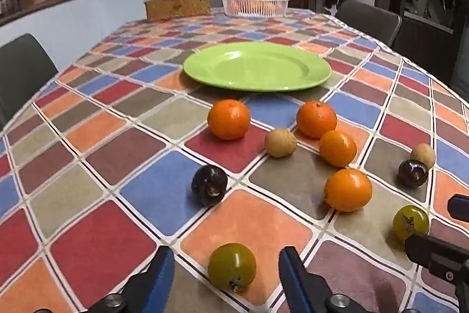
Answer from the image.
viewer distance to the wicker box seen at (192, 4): 0.80 metres
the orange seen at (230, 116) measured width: 0.04 metres
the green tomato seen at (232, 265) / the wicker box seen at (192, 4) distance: 1.00 metres
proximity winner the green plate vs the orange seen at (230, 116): the orange
